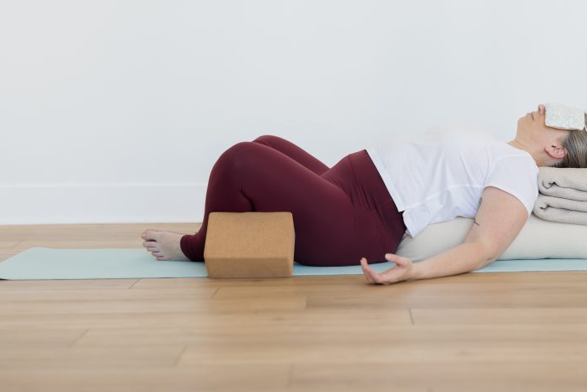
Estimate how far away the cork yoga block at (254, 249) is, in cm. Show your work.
Edge pixels: (205, 245), (294, 245)
Real size ≈ 27.4 cm
Size in pixels = 294 - 205 = 89 px
Focal length ≈ 760 px
Distance = focal length · real size / size in pixels = 760 · 27.4 / 89 = 234.0 cm
